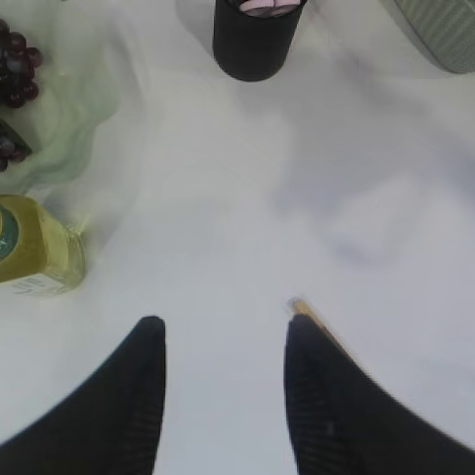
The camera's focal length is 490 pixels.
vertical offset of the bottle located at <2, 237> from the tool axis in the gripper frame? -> down by 43 millimetres
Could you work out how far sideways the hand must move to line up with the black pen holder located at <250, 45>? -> right by 26 millimetres
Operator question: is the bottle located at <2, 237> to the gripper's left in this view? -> yes
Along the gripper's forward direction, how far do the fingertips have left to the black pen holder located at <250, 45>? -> 368 millimetres
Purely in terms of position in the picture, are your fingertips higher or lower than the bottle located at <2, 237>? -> lower
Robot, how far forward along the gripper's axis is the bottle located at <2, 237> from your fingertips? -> 170 millimetres
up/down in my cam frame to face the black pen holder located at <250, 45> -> up
